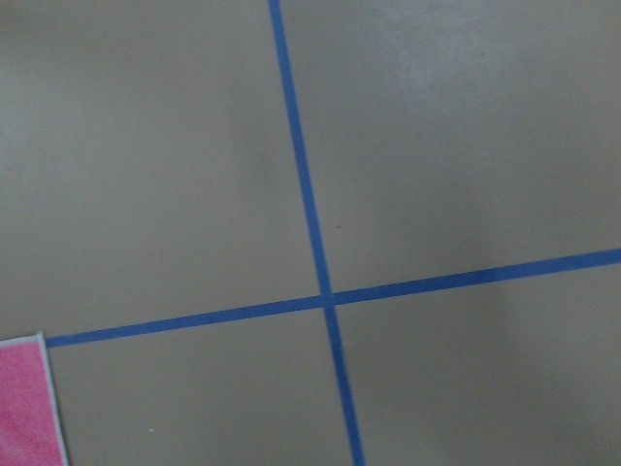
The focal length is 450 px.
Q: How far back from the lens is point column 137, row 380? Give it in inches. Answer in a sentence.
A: Looking through the camera, point column 137, row 380 is about 16.6 inches away.
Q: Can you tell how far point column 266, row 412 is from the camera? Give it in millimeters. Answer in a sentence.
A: Point column 266, row 412 is at a depth of 379 millimeters.
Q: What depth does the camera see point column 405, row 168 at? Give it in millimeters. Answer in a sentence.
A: Along the camera's viewing axis, point column 405, row 168 is 346 millimeters out.
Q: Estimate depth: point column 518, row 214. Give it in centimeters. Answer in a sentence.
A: Point column 518, row 214 is at a depth of 32.0 centimeters.
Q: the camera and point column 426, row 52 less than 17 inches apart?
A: yes
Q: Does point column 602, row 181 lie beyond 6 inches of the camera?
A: yes
